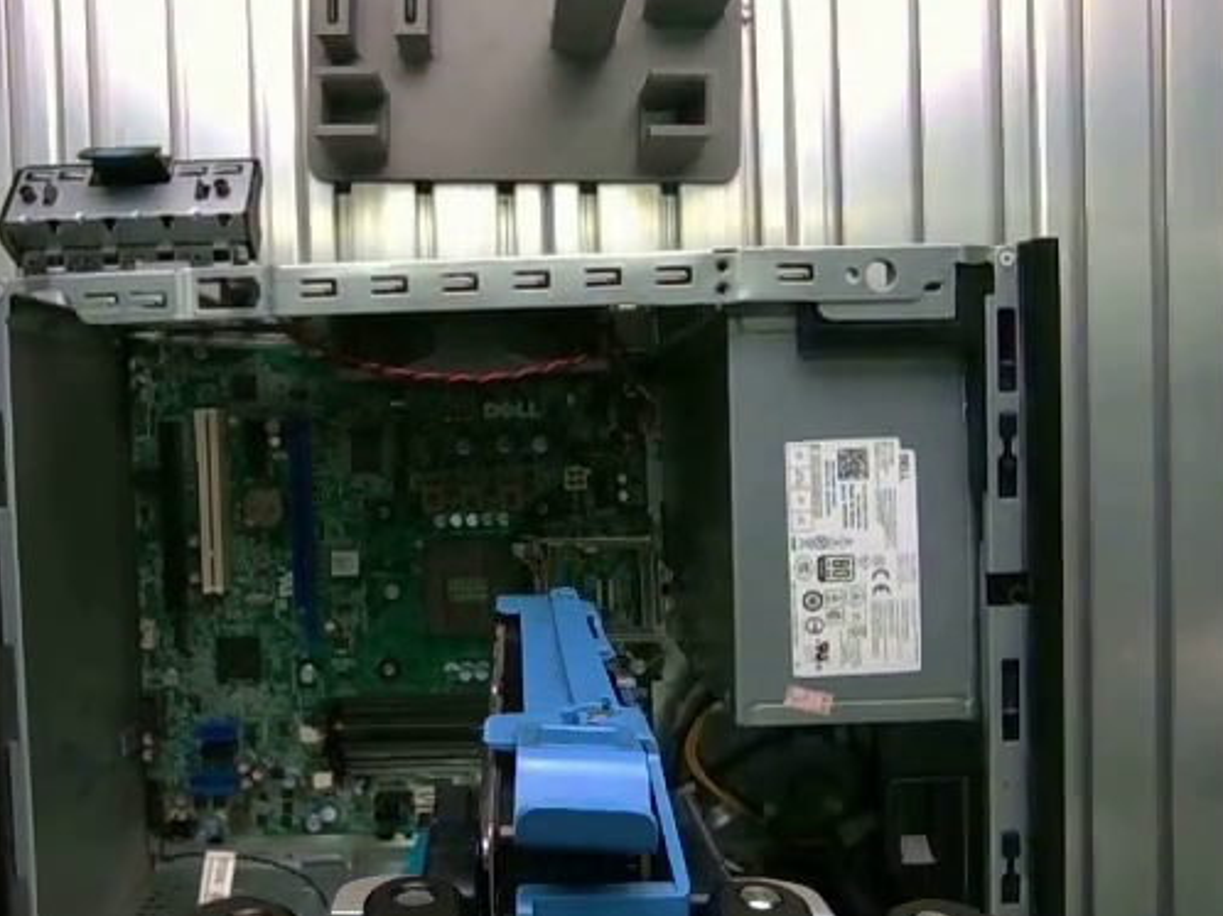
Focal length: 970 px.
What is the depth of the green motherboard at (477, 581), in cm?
45.9
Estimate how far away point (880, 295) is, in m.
0.301
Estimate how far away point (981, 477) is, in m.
0.310
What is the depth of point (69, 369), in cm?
37.4
